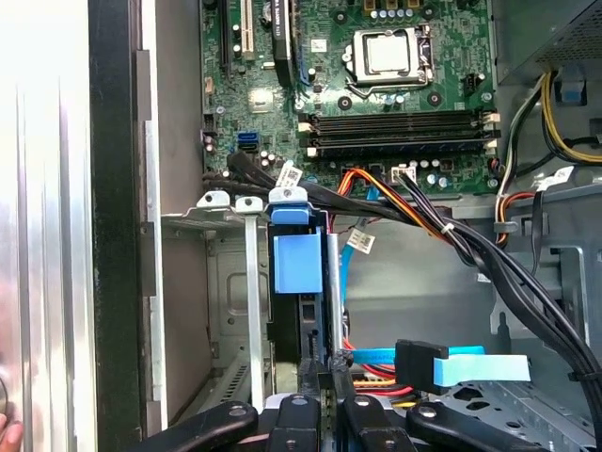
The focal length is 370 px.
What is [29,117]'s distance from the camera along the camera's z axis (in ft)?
1.11

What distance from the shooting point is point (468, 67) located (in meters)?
0.31

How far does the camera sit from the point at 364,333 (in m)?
0.33

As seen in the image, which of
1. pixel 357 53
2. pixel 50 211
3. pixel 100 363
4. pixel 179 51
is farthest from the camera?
pixel 50 211

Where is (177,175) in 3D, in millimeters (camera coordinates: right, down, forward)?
(-81, -36, 244)

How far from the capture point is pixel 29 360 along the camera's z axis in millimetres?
333

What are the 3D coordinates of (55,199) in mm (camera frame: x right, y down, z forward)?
(-223, -28, 336)

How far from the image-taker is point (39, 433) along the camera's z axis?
32.9 cm

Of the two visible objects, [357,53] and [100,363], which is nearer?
[100,363]

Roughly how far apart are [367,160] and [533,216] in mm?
127

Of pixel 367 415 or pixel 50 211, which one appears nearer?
pixel 367 415

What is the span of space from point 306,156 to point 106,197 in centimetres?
18.6

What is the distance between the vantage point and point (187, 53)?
285 millimetres

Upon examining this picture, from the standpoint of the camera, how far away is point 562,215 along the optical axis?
0.23 meters

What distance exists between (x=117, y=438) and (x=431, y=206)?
0.729ft

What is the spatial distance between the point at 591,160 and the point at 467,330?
16.3 centimetres

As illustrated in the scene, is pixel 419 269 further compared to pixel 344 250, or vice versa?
pixel 419 269

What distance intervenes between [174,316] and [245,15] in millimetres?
249

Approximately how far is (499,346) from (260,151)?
0.27 m

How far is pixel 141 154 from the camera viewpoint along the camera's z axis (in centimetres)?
16.0

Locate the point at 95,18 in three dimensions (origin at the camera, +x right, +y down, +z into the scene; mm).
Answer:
(-88, -91, 158)

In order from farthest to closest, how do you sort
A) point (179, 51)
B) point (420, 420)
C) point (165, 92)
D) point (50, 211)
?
point (50, 211)
point (179, 51)
point (165, 92)
point (420, 420)

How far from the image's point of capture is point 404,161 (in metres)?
0.31
